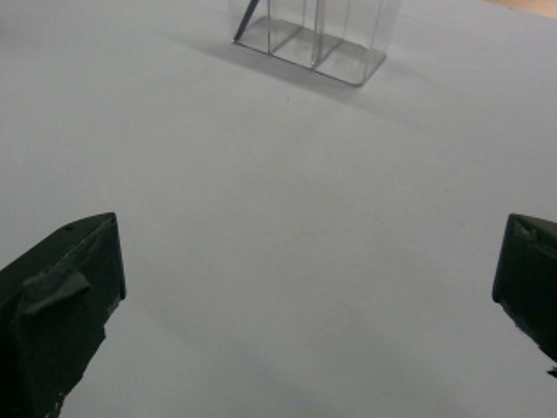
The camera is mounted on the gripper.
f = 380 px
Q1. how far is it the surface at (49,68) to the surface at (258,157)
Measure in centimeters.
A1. 20.4

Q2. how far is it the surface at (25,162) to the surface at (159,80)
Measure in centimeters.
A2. 11.6

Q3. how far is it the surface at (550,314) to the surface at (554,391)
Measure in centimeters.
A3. 13.5

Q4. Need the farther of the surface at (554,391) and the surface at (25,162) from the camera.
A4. surface at (25,162)

